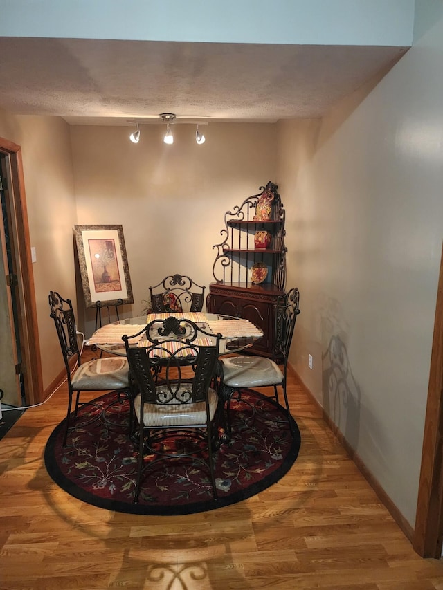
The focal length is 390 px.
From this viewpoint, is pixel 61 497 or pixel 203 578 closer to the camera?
pixel 203 578

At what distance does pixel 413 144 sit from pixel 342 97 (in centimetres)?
88

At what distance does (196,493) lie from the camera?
2176mm

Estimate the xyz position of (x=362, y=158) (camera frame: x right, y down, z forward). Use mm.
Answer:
(824, -802, 2277)

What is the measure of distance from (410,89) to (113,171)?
11.2 feet

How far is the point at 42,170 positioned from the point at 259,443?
293 centimetres

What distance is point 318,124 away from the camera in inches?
119

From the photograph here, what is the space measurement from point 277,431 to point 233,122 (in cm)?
337

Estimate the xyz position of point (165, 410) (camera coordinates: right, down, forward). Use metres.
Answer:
(-0.30, 0.63, 2.13)

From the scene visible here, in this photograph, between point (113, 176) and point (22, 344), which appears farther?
point (113, 176)

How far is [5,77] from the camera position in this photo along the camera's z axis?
204 centimetres

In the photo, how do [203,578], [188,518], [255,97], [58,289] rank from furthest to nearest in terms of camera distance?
[58,289] → [255,97] → [188,518] → [203,578]

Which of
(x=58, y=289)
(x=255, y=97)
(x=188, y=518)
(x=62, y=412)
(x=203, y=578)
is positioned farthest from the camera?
(x=58, y=289)

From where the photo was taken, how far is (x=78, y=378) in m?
2.63

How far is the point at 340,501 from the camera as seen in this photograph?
2115 mm

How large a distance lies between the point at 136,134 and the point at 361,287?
2334 mm

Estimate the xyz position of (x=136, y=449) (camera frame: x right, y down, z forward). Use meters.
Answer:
(-0.57, 1.04, 2.60)

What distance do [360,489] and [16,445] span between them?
2.25 meters

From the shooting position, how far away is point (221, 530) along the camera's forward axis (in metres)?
1.93

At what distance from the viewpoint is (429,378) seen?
5.49ft

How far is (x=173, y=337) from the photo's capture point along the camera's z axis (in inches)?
102

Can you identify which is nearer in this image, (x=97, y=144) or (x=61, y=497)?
(x=61, y=497)

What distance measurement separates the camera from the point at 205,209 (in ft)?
15.0
